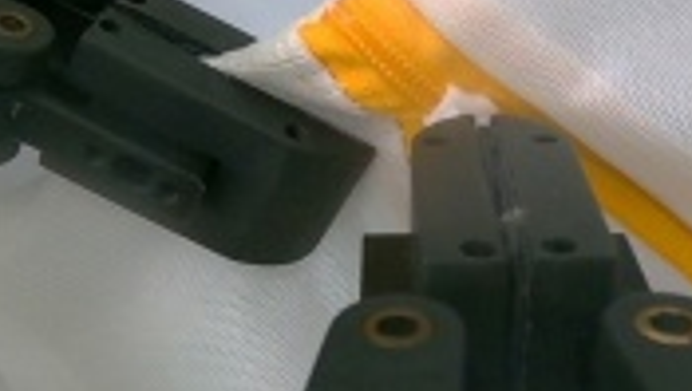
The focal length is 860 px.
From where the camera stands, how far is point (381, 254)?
9.4 cm

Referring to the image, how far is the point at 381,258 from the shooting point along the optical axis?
93mm

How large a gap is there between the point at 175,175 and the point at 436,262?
0.068m

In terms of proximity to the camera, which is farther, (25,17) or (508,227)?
(25,17)

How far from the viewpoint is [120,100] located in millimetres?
145

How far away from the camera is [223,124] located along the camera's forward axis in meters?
0.132

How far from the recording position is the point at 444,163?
103mm

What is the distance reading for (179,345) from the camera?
0.176 m

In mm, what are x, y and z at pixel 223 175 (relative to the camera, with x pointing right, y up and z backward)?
(-19, 3, -140)

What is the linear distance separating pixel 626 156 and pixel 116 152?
82 millimetres

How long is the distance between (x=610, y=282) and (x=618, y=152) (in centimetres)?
5.7

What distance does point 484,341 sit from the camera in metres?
0.082

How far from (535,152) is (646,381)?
0.043 meters

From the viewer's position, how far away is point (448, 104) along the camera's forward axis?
138 mm

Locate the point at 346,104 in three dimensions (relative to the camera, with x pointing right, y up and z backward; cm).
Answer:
(0.0, 1.5, -14.0)

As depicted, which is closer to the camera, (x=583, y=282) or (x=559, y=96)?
(x=583, y=282)

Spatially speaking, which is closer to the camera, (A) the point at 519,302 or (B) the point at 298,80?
(A) the point at 519,302
